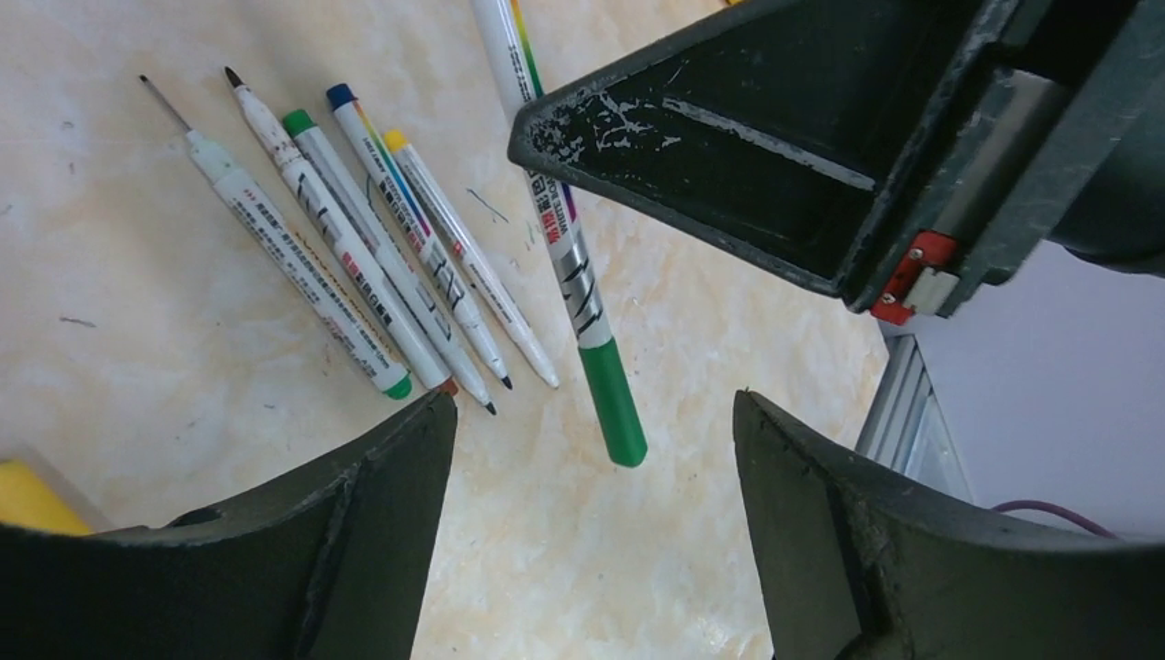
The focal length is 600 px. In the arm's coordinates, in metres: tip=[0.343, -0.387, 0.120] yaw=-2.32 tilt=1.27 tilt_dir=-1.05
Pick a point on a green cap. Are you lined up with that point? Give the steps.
Green cap: pixel (617, 411)
Spot straight below the gripper: (404, 438)
Offset right in the image ~ 0.020 m
Offset up in the image ~ 0.002 m
Image right, in the arm's axes = (cos(yaw), sin(yaw)) = (cos(-2.32), sin(-2.32)) = (-0.681, -0.732)
Image up, in the arm's axes = (-sin(yaw), cos(yaw)) = (0.732, -0.681)
Move = offset right * image right + offset up * image up = 0.020 * (-0.681, -0.732) + 0.002 * (0.732, -0.681) = (-0.012, -0.016) m
New position = tip + move = (0.343, -0.387) + (-0.012, -0.016) = (0.331, -0.403) m
Length of the move = sqrt((-0.012)**2 + (-0.016)**2) = 0.02000 m
Lined up (within 0.02 m)? 0.02000 >= 0.02, so no
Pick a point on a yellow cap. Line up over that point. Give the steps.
Yellow cap: pixel (394, 138)
Spot straight below the gripper: (404, 438)
Offset right in the image ~ -0.022 m
Offset up in the image ~ 0.113 m
Image right, in the arm's axes = (cos(yaw), sin(yaw)) = (cos(-2.32), sin(-2.32)) = (-0.681, -0.732)
Image up, in the arm's axes = (-sin(yaw), cos(yaw)) = (0.732, -0.681)
Move = offset right * image right + offset up * image up = -0.022 * (-0.681, -0.732) + 0.113 * (0.732, -0.681) = (0.098, -0.061) m
New position = tip + move = (0.343, -0.387) + (0.098, -0.061) = (0.441, -0.448) m
Length of the move = sqrt(0.098**2 + (-0.061)**2) = 0.115 m
Lined up before the move (within 0.02 m)? 0.115 >= 0.02, so no
